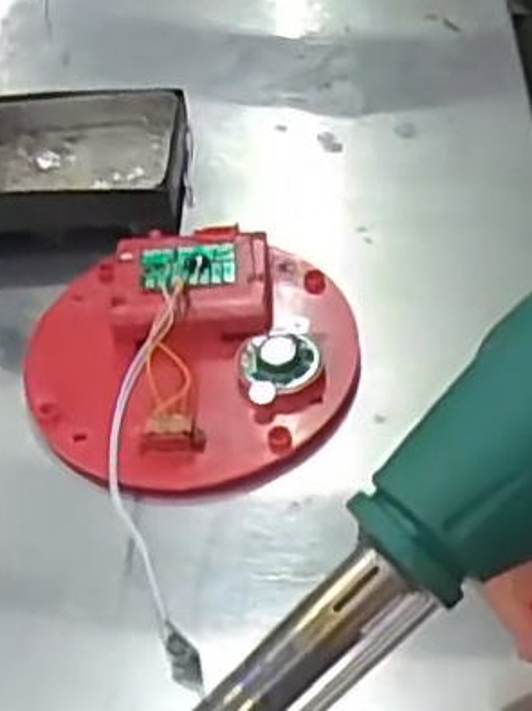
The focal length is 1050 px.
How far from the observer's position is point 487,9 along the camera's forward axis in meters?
1.124

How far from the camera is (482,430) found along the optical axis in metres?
0.190

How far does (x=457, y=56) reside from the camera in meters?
1.209

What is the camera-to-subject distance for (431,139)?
476 mm

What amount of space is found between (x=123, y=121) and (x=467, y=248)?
0.569 ft

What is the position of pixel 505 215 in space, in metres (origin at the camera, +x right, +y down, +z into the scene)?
(0.099, -0.058, 0.441)

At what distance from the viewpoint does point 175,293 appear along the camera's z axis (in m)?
0.389

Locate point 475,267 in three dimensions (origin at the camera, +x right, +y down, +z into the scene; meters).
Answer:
(0.084, -0.035, 0.427)

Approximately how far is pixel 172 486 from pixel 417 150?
20.7cm

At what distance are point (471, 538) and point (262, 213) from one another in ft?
0.917

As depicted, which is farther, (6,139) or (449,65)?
(449,65)

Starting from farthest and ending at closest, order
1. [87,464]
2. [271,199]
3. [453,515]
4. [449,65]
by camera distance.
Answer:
[449,65] > [271,199] > [87,464] > [453,515]

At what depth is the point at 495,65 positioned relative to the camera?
1.224 meters

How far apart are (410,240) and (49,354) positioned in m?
0.154

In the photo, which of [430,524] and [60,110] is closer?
[430,524]

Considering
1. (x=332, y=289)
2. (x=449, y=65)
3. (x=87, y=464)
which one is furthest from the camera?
(x=449, y=65)

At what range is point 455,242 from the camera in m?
0.433

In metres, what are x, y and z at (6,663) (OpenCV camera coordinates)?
(-0.078, 0.093, 0.310)

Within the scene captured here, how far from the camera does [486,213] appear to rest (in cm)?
44.2

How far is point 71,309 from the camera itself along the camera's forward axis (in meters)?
0.400

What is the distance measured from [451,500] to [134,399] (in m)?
0.193

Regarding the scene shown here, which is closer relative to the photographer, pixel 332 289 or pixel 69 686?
pixel 69 686

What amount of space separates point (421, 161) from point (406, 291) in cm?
7.5
